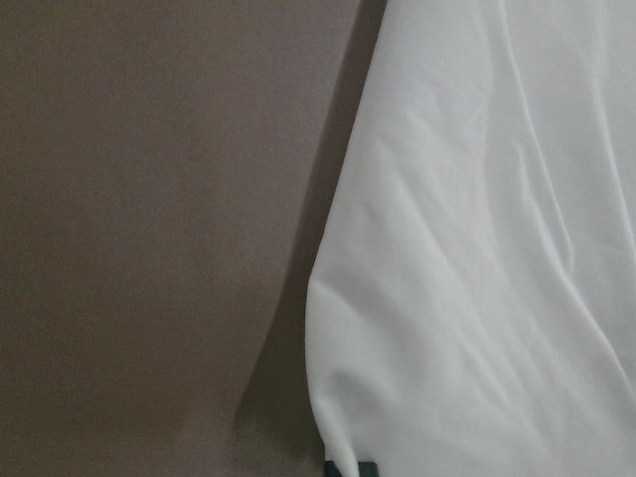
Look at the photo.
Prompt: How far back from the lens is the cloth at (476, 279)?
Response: About 7.8 in from the camera.

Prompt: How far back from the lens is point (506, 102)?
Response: About 8.4 in from the camera.

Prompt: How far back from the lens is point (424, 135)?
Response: About 7.4 in from the camera.

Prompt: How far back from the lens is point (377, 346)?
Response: About 6.4 in from the camera.

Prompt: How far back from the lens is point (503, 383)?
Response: About 7.9 in from the camera.

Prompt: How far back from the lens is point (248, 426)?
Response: About 6.1 in from the camera.

